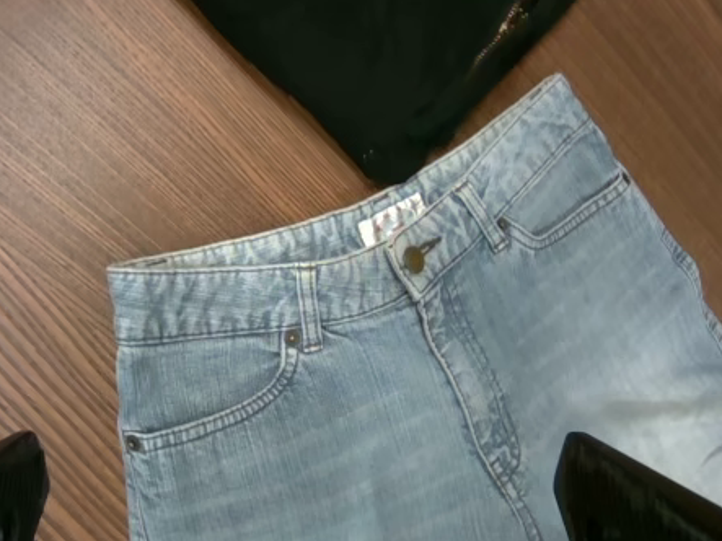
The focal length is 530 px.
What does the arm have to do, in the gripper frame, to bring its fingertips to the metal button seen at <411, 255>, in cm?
The TCP reaches the metal button seen at <411, 255> after a tool-frame translation of 6.9cm to the right, 6.9cm down and 24.2cm forward.

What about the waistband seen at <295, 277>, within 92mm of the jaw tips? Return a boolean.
false

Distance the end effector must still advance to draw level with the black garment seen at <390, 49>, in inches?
Depth-wise, along the approach, the black garment seen at <390, 49> lies in front of the fingers by 10.2in.

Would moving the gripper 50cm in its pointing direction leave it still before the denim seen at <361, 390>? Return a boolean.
false

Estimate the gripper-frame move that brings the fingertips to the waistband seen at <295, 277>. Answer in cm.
The fingertips will meet the waistband seen at <295, 277> after a gripper-frame move of 0.5cm to the left, 7.1cm down and 21.3cm forward.

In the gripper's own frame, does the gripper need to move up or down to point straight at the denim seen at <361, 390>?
For pointing at the denim seen at <361, 390>, the required vertical shift in the end effector's frame is down.

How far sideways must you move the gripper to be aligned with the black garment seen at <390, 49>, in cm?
For the fingers to line up with the black garment seen at <390, 49>, the hand should shift 4.9cm to the right.

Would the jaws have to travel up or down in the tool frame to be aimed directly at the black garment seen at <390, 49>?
For pointing at the black garment seen at <390, 49>, the required vertical shift in the end effector's frame is up.

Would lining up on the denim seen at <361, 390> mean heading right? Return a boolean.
true

